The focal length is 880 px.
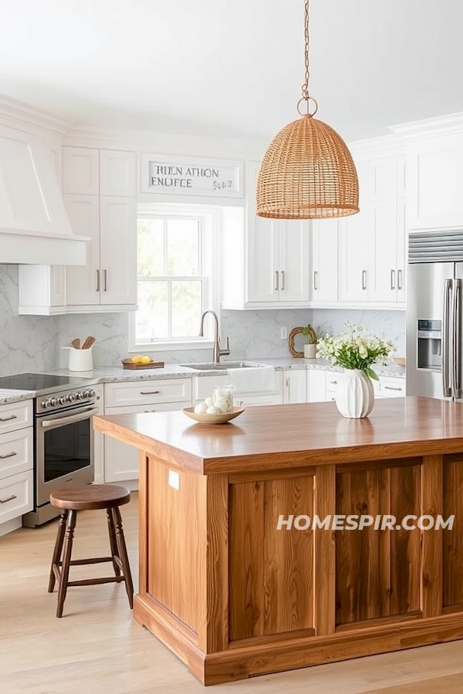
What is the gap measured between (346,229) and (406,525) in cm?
361

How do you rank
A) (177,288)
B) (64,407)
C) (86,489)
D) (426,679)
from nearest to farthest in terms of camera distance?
(426,679) → (86,489) → (64,407) → (177,288)

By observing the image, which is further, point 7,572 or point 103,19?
point 7,572

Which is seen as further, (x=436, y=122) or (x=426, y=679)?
(x=436, y=122)

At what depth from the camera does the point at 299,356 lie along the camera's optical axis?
7668mm

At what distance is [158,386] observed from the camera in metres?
6.45

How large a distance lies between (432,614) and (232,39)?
2838 millimetres

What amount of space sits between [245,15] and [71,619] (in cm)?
288

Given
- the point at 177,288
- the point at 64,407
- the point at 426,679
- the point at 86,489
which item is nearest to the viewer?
the point at 426,679

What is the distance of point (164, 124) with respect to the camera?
6.25m

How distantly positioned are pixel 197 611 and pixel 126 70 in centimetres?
292

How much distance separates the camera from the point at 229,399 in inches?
157

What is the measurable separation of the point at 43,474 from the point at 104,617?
1.63m

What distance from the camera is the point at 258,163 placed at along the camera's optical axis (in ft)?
23.2

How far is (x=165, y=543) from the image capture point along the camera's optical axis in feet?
12.5

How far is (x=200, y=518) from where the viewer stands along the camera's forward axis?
345 centimetres

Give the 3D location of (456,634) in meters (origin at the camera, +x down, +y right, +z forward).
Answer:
(1.26, 0.99, 3.86)

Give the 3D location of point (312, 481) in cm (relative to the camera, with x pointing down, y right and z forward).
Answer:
(55, 33, 358)

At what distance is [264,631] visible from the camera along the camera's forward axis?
3.54 metres

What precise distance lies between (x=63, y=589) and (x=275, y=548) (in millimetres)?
1153

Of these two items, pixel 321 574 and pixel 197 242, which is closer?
pixel 321 574

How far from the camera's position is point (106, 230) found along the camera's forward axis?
21.4 feet

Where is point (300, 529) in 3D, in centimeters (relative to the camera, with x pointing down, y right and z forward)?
(74, 28, 358)
